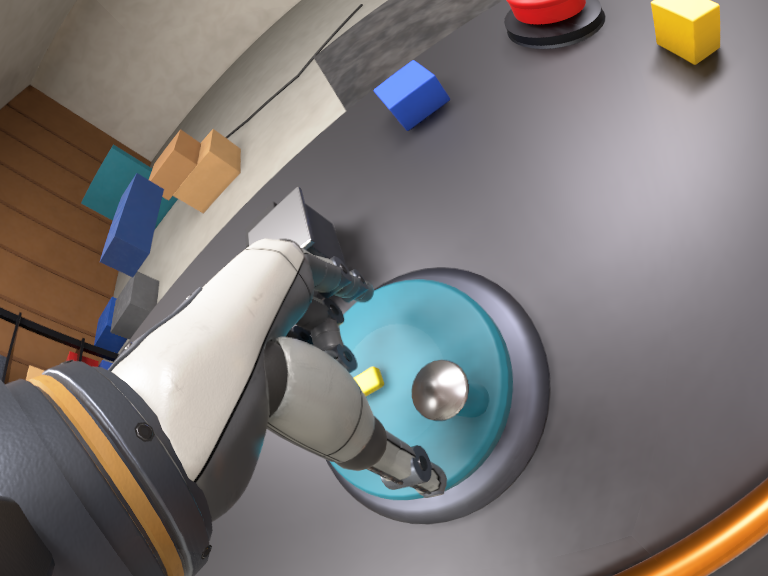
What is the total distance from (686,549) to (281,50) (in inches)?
209.17

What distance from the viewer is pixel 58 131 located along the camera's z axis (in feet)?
14.585

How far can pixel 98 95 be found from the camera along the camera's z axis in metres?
5.040

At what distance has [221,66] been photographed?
575.5 centimetres

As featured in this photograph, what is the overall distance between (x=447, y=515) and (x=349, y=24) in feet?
13.173

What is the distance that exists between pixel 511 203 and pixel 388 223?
11.6 cm

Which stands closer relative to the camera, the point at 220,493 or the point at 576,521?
the point at 220,493

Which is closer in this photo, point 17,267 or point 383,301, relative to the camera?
point 383,301

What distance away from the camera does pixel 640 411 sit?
0.542ft

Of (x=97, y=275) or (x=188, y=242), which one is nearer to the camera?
(x=188, y=242)

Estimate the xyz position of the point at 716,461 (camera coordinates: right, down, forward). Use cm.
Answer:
(18.3, 9.6, 12.6)

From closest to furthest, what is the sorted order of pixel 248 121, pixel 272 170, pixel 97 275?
pixel 272 170 → pixel 248 121 → pixel 97 275

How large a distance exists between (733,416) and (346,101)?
0.571 metres

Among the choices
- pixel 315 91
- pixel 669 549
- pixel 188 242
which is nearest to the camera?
pixel 669 549

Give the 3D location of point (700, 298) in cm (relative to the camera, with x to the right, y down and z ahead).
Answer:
(19.1, 0.6, 16.3)

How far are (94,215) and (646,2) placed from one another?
22.041ft

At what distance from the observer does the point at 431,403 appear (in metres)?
0.154

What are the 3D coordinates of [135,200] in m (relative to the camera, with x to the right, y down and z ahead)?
(-1.409, -0.496, 1.705)

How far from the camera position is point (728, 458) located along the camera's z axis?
0.122 m

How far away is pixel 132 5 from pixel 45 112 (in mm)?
2594

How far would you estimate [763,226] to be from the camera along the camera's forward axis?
14.4 cm

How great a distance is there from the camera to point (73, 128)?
4.825m

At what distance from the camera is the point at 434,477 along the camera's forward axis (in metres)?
0.148
